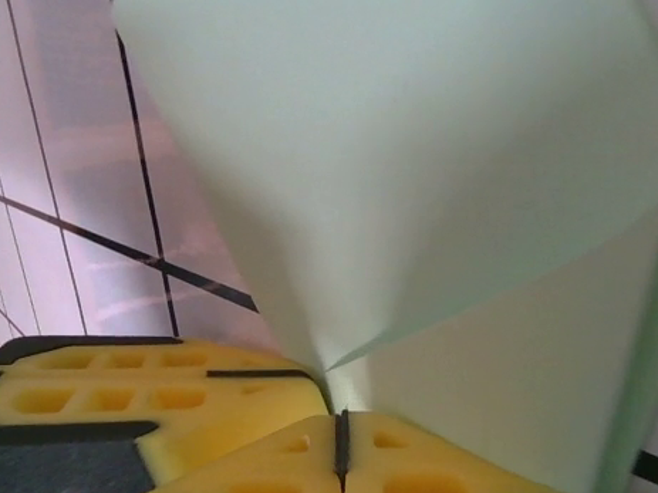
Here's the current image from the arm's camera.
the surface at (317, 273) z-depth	11.0 cm
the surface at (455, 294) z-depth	8.5 cm
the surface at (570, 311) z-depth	7.1 cm
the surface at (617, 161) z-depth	6.2 cm
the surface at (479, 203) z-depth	7.7 cm
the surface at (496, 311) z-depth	8.0 cm
